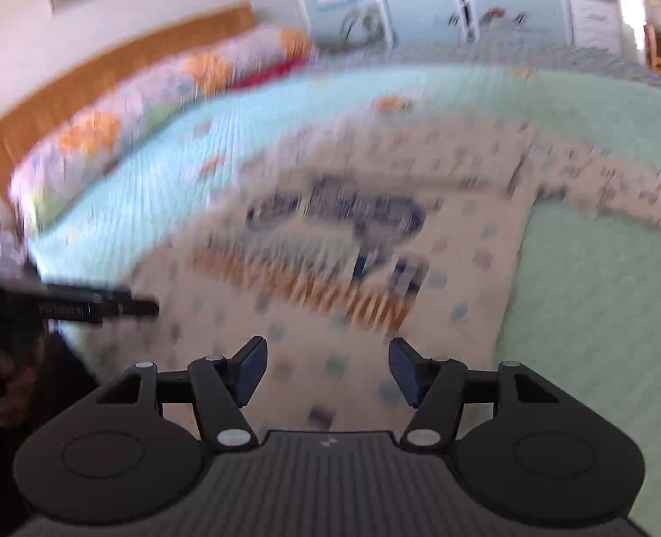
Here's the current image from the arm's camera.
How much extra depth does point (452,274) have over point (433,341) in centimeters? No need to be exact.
3 centimetres.
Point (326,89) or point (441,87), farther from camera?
Point (326,89).
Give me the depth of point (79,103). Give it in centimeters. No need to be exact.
95 centimetres.
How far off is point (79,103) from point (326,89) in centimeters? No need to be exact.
114 centimetres.
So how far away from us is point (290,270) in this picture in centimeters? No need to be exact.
24 centimetres.
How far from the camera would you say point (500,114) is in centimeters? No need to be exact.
38 centimetres.
